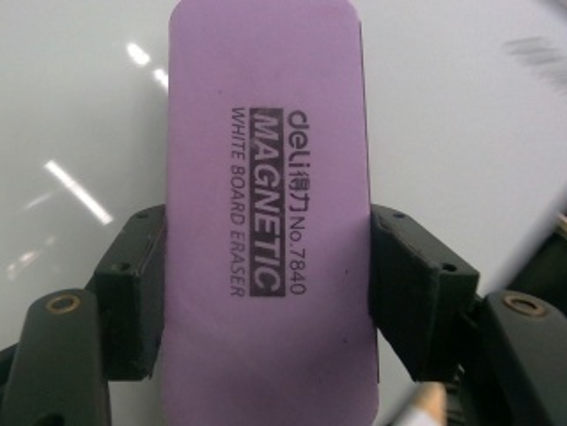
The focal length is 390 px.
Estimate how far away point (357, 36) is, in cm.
9.4
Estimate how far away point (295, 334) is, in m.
0.089
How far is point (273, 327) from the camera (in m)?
0.089
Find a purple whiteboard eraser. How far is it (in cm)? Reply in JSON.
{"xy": [270, 338], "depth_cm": 8.9}
